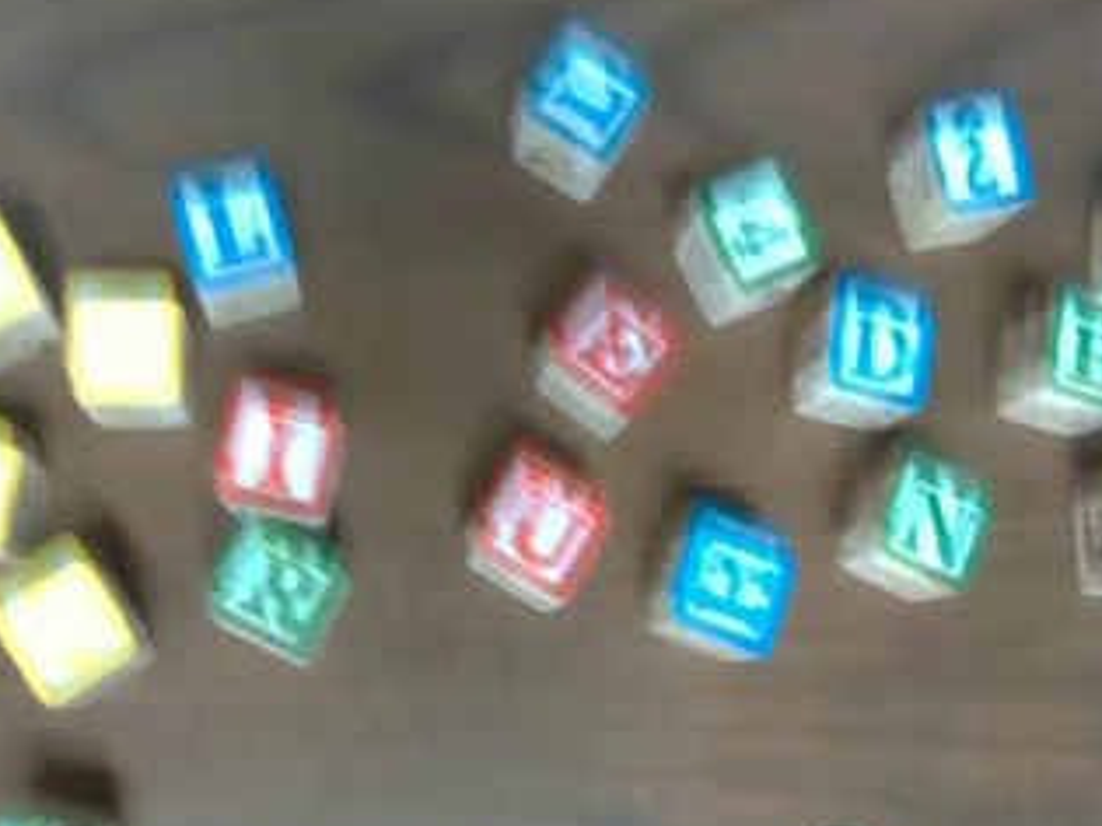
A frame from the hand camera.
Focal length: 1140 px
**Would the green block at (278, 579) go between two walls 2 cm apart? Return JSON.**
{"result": false}

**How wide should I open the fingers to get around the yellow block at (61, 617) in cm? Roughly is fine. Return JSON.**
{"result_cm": 3}

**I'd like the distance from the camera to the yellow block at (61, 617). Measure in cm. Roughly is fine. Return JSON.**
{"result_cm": 31}

